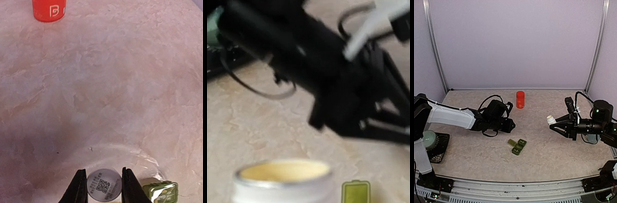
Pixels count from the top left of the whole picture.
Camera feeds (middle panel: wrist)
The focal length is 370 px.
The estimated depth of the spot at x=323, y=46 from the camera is 27.9 centimetres.
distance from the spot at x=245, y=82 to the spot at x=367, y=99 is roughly 34.7 centimetres
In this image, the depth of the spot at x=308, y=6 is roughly 75.7 centimetres.
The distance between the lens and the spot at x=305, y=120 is 49.3 centimetres.
